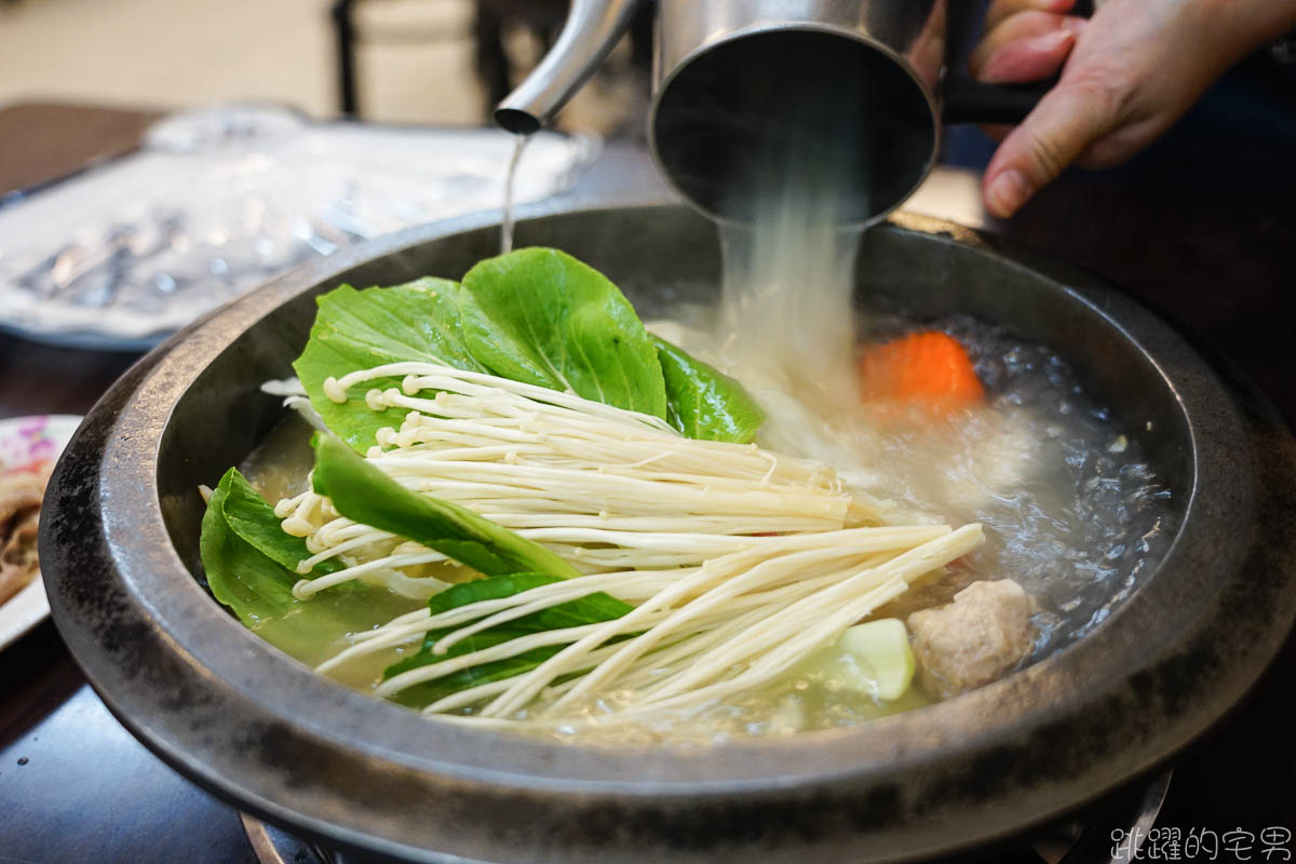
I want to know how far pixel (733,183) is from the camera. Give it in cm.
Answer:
38.3 cm
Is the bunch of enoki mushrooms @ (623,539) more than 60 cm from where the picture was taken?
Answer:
no
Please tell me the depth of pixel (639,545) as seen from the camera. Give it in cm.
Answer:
29.4 cm
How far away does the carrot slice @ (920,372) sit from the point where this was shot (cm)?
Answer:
38.3 cm
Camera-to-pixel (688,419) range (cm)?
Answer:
34.1 cm
